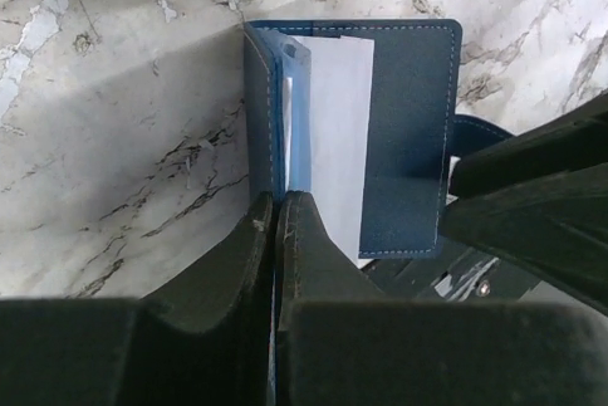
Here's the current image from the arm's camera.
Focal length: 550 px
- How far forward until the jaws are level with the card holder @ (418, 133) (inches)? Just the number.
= 2.2
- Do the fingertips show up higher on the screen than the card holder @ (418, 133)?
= no
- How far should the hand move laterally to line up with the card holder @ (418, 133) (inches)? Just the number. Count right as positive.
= +2.0
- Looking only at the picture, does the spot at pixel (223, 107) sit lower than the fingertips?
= no
